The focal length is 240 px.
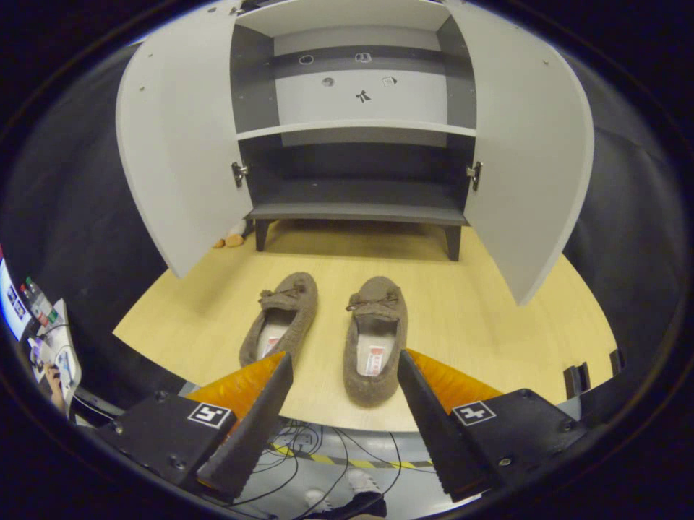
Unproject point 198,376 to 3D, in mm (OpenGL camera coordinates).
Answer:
(-237, -212, -267)

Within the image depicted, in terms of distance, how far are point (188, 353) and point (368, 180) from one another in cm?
62.2

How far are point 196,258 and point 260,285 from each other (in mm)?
168

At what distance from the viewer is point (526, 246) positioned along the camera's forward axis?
220 millimetres

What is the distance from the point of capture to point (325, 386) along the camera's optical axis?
0.893 feet

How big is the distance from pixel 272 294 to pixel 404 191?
40.6 cm

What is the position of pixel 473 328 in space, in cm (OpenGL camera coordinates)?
(21.8, -13.2, -33.8)

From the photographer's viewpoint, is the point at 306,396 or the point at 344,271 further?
the point at 344,271

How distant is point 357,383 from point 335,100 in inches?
28.52

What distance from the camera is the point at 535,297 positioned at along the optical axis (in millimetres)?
377

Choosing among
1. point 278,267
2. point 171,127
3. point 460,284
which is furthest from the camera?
point 278,267

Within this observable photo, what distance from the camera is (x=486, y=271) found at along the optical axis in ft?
1.499

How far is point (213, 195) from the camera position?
32.9cm

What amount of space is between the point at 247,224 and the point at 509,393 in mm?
668

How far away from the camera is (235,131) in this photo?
345 millimetres

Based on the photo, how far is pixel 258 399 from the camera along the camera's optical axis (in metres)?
0.084

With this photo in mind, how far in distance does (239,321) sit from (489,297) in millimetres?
483

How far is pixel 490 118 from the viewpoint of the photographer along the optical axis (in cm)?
24.6

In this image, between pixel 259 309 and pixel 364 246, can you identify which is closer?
pixel 259 309

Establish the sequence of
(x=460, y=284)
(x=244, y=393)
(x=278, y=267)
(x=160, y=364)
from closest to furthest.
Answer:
(x=244, y=393) → (x=160, y=364) → (x=460, y=284) → (x=278, y=267)

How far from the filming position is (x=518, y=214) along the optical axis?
23.3 centimetres

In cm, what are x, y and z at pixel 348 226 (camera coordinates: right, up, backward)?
(0.5, 10.5, -62.8)

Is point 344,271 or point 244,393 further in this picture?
point 344,271
